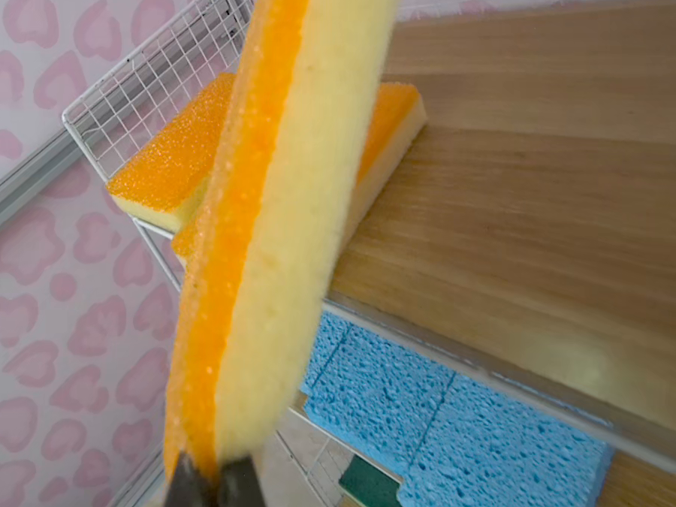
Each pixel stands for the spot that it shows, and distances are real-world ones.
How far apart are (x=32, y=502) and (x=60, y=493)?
0.120ft

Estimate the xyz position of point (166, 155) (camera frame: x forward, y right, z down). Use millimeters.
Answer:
(278, -100, -53)

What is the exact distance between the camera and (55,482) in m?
0.642

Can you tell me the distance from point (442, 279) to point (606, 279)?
4.4cm

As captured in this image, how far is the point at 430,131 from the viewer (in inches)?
9.64

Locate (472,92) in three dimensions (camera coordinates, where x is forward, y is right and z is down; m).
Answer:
(0.254, 0.060, -0.072)

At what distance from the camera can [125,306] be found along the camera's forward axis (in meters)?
0.648

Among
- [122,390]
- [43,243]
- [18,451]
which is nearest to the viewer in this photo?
[43,243]

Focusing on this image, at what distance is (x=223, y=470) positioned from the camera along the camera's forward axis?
8.7cm

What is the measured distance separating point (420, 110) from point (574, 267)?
0.096 metres

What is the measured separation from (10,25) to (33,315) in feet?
1.047

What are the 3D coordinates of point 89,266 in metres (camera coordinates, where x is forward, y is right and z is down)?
(0.591, -0.314, 0.018)

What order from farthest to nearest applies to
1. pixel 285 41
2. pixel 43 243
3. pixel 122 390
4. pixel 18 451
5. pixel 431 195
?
pixel 122 390 → pixel 18 451 → pixel 43 243 → pixel 431 195 → pixel 285 41

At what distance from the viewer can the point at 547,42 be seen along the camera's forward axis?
0.261 meters

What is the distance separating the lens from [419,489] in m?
0.304

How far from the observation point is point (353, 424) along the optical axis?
0.338 m

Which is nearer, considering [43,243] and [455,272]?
[455,272]

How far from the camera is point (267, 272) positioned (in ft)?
0.275

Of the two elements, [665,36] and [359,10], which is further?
[665,36]

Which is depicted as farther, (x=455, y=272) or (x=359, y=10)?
(x=455, y=272)

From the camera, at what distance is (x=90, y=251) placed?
587 mm

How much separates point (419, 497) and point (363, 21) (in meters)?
0.269

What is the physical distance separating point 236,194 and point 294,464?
0.595 meters
